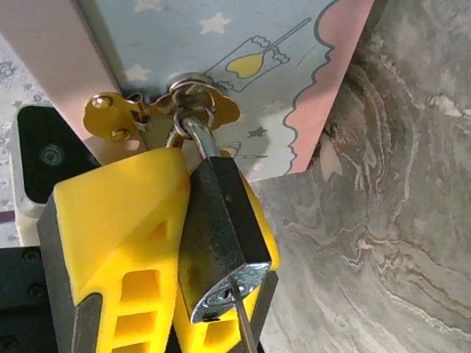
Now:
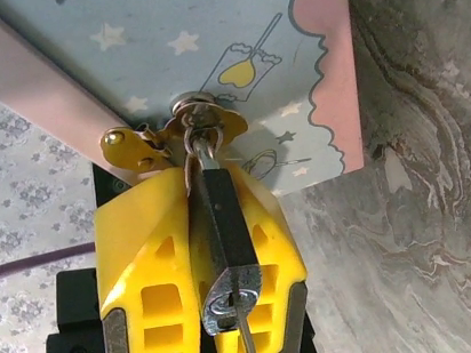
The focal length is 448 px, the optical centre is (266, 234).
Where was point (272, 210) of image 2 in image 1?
moved
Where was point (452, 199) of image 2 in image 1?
[375, 176]
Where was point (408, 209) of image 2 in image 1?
[338, 195]
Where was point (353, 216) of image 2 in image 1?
[292, 213]
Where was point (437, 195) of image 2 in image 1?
[363, 176]
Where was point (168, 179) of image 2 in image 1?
moved
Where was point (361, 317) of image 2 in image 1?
[296, 320]
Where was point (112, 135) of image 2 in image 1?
moved
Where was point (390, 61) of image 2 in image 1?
hidden
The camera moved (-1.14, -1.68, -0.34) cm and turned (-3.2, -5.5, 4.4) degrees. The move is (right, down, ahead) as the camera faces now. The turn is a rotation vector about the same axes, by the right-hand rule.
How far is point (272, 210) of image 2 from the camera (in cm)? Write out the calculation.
Match in image 1: it moved, so can't triangulate
Depth by eye ≈ 12.0 cm
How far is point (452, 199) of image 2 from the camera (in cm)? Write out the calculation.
Match in image 1: (375, 176)
Lens distortion: small
Without the rotation = (375, 176) rotated by (3.2, 5.5, -4.4) degrees = (417, 138)
Parallax in y = 138 - 199 = -61 px
Pixels from centre = 138 - 234 = -96 px
Depth = (focal length × move down - pixels from centre × move ahead) / parallax = (448 × (-1.68) - (-96) × (-0.34)) / (-61) = (-752.64 - 32.64) / (-61) = -785.28 / (-61) = 12.9 cm
